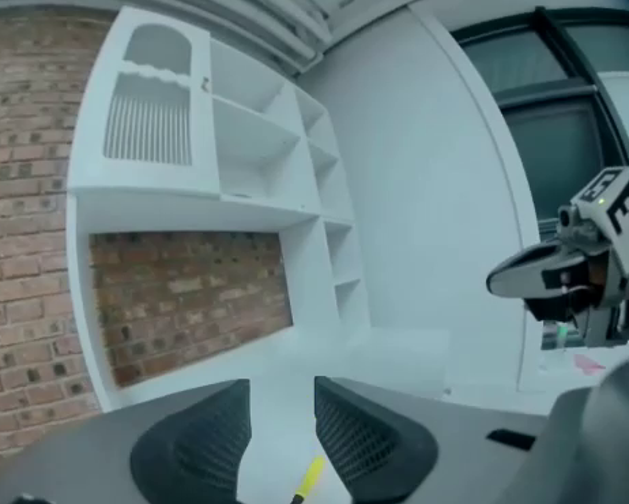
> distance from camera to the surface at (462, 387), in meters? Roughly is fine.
Estimated at 0.84 meters.
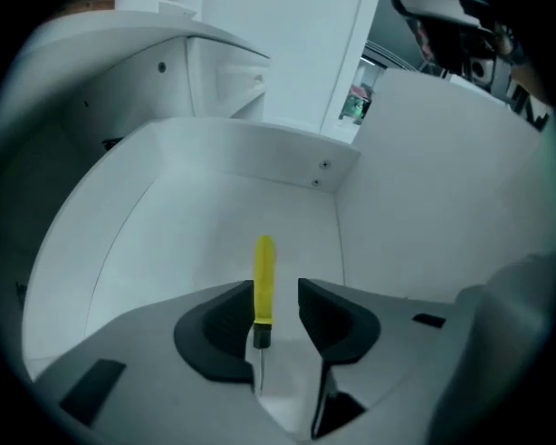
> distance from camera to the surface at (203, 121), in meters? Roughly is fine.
Estimated at 0.13 meters.
